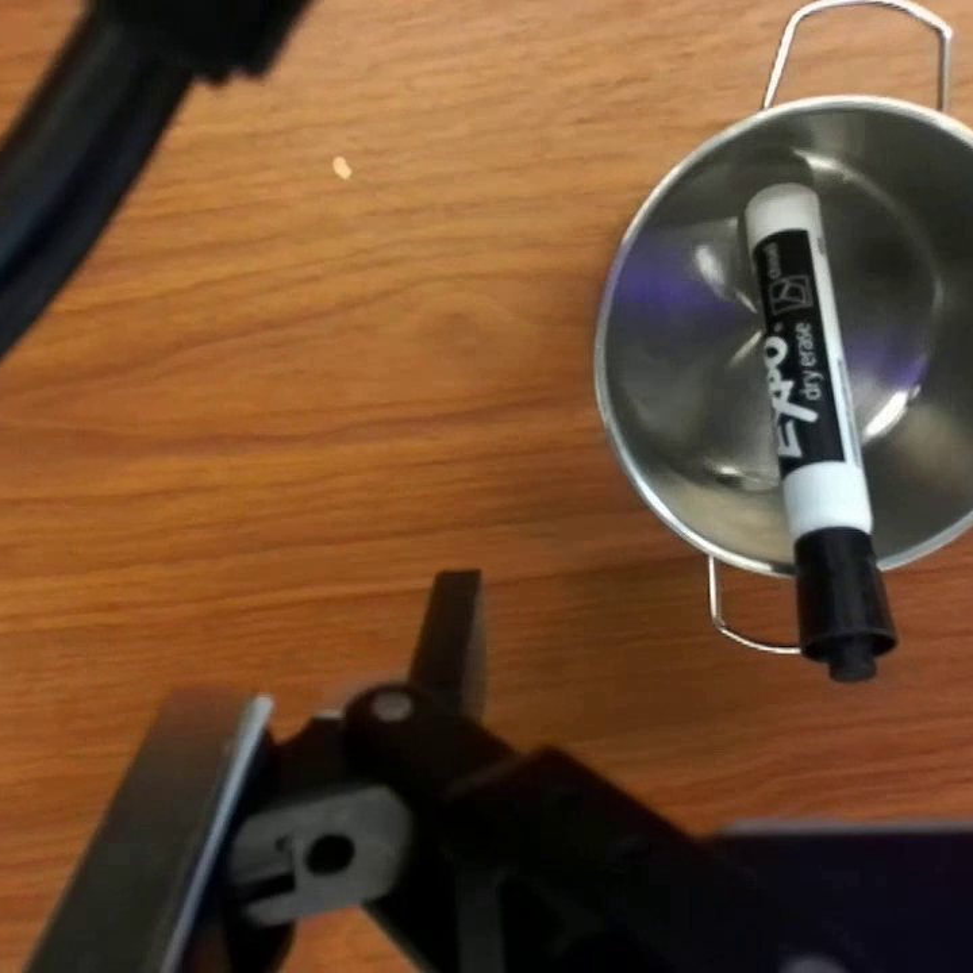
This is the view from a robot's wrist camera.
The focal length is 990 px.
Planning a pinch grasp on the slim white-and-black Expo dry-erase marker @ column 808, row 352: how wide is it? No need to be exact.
2 cm
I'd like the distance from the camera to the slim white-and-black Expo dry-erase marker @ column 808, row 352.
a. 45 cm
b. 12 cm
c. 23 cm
c. 23 cm
